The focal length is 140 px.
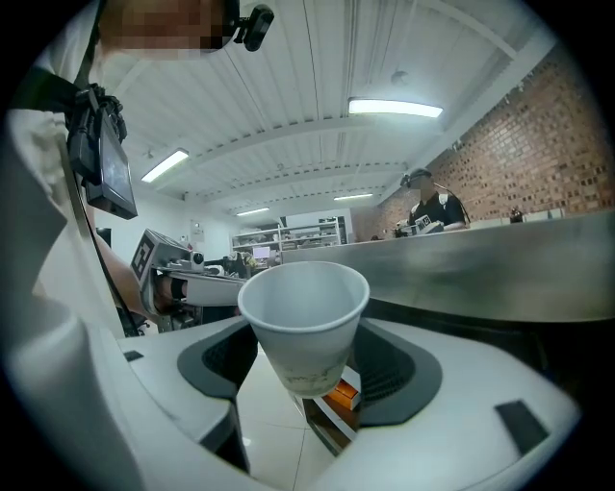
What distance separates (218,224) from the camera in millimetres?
3853

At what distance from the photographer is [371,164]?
282.1 cm

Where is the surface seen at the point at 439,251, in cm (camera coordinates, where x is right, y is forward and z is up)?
(12.2, 10.7, -0.6)

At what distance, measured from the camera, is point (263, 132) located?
1.728m

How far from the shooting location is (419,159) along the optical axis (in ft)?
7.105

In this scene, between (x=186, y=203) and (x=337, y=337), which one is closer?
(x=337, y=337)

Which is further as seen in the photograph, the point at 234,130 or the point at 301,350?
the point at 234,130

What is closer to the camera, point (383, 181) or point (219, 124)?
point (219, 124)

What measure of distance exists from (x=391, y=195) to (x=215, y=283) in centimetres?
444.4

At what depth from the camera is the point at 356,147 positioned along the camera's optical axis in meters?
2.238

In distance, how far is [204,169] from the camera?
7.411ft

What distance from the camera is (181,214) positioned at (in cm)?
279.0

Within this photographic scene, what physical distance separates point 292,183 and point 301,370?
3456 millimetres

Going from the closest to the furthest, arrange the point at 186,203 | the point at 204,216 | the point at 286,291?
the point at 286,291 < the point at 186,203 < the point at 204,216

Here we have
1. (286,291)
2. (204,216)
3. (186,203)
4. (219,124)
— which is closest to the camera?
(286,291)

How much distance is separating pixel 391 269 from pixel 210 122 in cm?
241.6

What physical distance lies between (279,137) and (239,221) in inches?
137.86

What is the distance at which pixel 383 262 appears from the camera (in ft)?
0.534

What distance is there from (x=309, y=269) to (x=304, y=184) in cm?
369.9

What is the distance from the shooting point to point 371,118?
1.516 m

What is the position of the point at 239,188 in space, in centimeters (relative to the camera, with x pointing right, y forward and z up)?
(-171.1, 330.1, 142.1)

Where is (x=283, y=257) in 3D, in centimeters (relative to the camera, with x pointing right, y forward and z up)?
(-7.7, 45.9, -4.0)

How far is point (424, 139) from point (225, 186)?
170.57 inches
